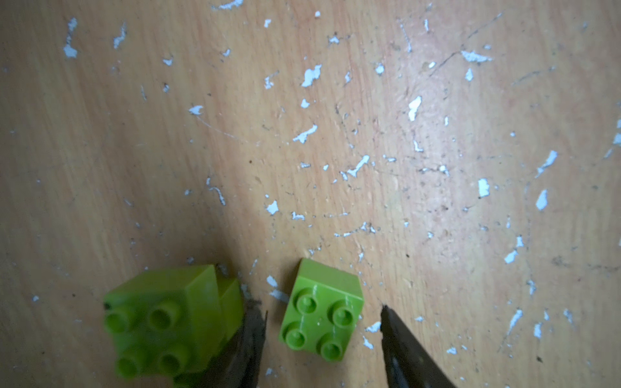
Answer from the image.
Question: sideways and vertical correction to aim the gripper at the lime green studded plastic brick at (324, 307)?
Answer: 0.3 cm to the right; 0.5 cm up

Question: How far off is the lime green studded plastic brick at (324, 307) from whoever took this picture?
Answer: 9.5 cm

